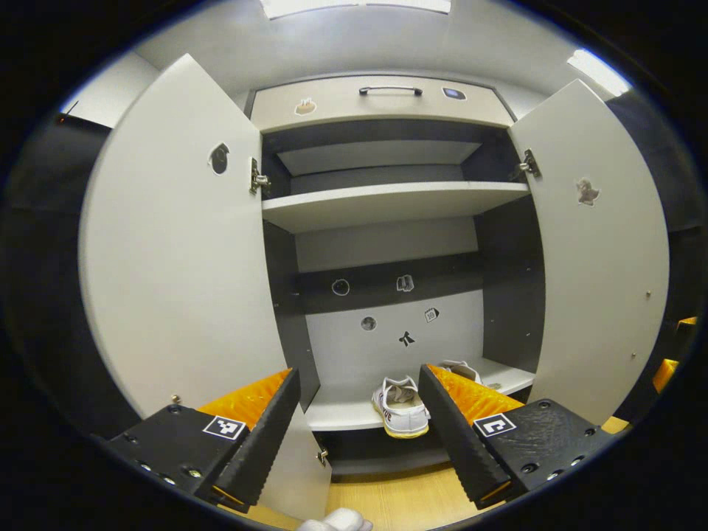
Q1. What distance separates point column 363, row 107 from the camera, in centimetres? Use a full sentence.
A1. Point column 363, row 107 has a depth from the camera of 32 cm.

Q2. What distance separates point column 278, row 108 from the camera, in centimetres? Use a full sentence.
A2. Point column 278, row 108 has a depth from the camera of 32 cm.

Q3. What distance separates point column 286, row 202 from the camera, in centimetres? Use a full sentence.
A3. Point column 286, row 202 has a depth from the camera of 34 cm.

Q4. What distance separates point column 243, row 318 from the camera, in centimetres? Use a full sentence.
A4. Point column 243, row 318 has a depth from the camera of 25 cm.

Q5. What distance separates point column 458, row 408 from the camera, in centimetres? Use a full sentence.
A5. Point column 458, row 408 has a depth from the camera of 8 cm.

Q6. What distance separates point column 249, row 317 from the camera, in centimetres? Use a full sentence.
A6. Point column 249, row 317 has a depth from the camera of 26 cm.

